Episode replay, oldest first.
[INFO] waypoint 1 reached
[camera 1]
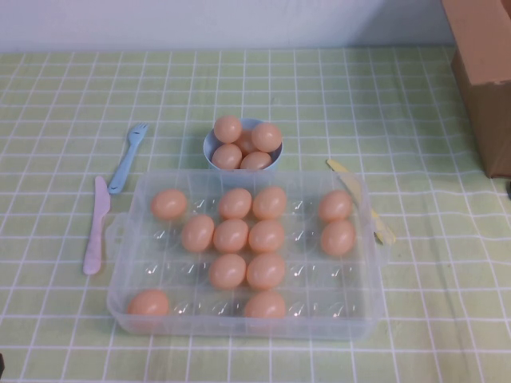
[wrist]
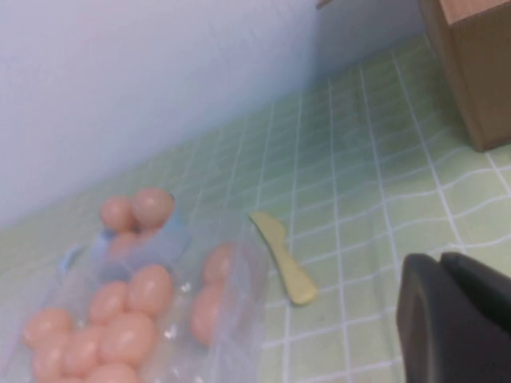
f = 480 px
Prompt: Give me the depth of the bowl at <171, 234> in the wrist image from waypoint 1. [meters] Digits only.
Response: 0.478

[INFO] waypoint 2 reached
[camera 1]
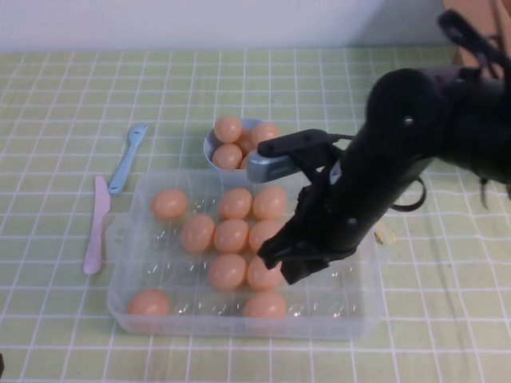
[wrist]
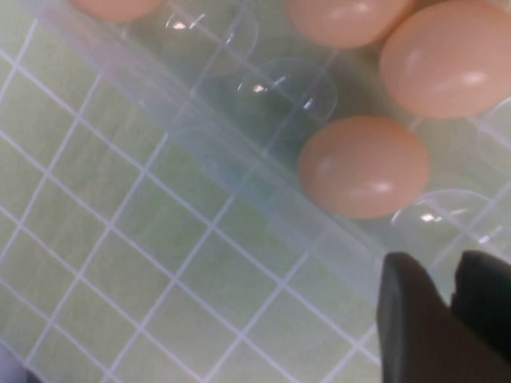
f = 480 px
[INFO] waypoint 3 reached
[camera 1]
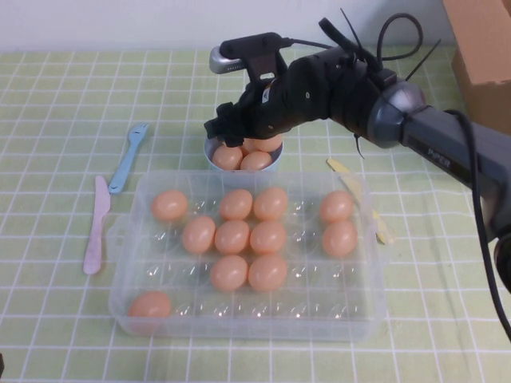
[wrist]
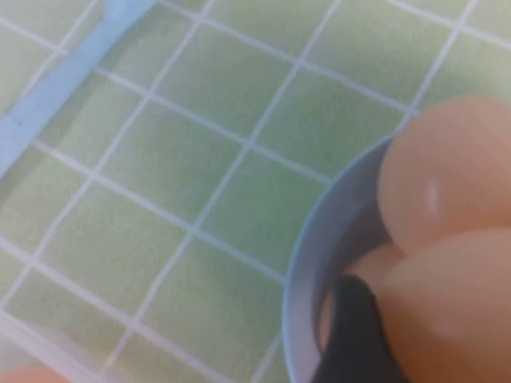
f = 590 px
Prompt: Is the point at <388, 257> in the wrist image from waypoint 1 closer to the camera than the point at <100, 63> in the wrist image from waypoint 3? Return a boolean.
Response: False

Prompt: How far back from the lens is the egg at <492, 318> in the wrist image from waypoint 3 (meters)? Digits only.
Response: 0.098

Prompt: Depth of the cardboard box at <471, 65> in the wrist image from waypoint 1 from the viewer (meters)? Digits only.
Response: 0.370

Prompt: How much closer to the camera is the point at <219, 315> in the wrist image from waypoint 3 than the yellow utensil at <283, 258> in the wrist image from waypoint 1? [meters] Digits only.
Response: 0.233

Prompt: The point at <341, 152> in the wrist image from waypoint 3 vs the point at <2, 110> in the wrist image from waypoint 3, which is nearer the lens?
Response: point at <341, 152> in the wrist image from waypoint 3

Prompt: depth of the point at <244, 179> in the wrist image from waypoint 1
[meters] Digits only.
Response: 0.613

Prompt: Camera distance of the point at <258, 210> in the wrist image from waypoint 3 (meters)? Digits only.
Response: 0.210

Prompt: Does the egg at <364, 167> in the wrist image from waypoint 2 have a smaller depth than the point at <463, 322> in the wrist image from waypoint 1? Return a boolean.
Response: False

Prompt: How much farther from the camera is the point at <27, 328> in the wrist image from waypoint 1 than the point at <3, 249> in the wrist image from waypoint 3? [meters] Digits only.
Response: 0.295

